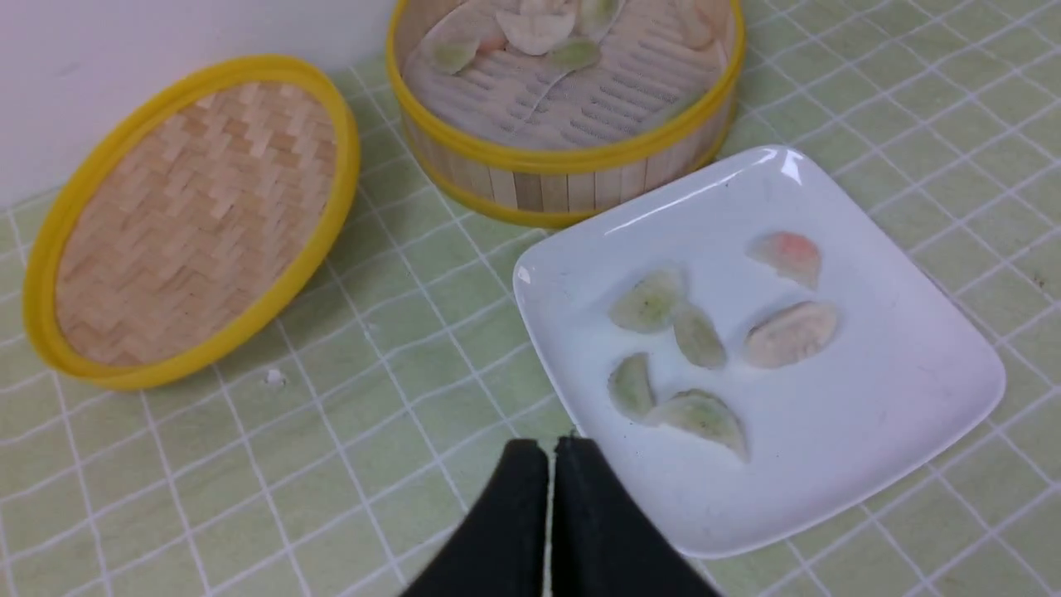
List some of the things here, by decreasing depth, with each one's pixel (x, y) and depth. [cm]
- white dumpling: [450, 58]; 57.7 cm
- white dumpling: [530, 34]; 57.5 cm
- white dumpling: [573, 54]; 57.1 cm
- bamboo steamer basket: [204, 213]; 54.2 cm
- white dumpling: [792, 255]; 50.3 cm
- bamboo steamer basket: [564, 187]; 49.8 cm
- white dumpling: [797, 332]; 47.0 cm
- white dumpling: [696, 337]; 46.8 cm
- white dumpling: [649, 307]; 46.6 cm
- white square plate: [904, 376]; 45.2 cm
- white dumpling: [629, 387]; 45.0 cm
- white dumpling: [699, 413]; 43.6 cm

